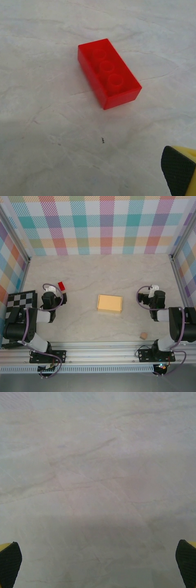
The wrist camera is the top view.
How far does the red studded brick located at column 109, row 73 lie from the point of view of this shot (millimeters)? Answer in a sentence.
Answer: The red studded brick located at column 109, row 73 lies at roughly 146 mm from the camera.
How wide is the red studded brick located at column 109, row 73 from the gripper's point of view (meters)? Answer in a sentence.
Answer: The width of the red studded brick located at column 109, row 73 is 0.036 m.
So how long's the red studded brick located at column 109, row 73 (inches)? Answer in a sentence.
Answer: The real-world length of the red studded brick located at column 109, row 73 comes to approximately 2.6 in.
